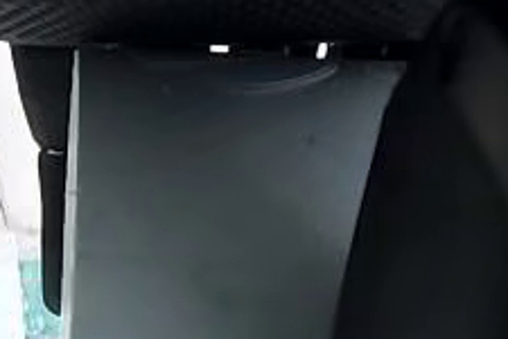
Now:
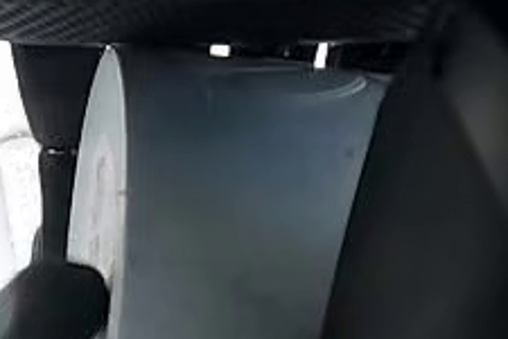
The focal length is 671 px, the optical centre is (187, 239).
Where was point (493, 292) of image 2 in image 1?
on the gripper
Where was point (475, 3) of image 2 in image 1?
on the gripper
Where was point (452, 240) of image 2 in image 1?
on the gripper
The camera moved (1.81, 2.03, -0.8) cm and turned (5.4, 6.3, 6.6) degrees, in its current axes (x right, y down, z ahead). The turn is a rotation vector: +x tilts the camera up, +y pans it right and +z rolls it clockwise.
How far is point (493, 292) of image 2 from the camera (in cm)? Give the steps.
Same point in image 1: it moves with the camera, so can't triangulate
Depth ≈ 4.8 cm
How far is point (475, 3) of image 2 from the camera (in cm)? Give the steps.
Same point in image 1: it moves with the camera, so can't triangulate
Depth ≈ 4.9 cm
